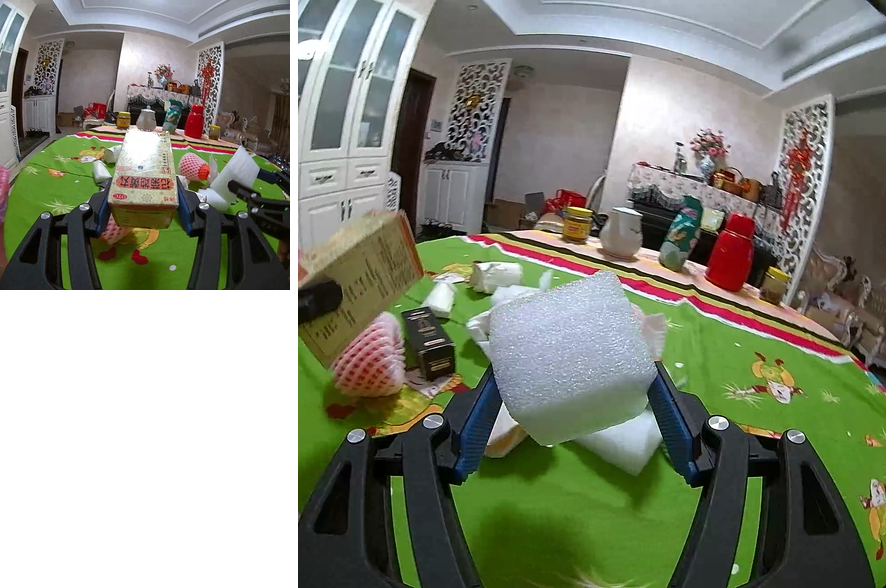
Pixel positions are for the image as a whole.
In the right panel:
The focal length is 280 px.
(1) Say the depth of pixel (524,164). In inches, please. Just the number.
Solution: 149.6
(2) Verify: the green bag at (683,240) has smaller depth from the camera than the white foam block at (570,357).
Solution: No.
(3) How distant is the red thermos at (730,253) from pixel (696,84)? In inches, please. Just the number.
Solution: 101.5
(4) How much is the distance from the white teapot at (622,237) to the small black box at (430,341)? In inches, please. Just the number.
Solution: 24.8
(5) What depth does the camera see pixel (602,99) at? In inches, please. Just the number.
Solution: 128.4
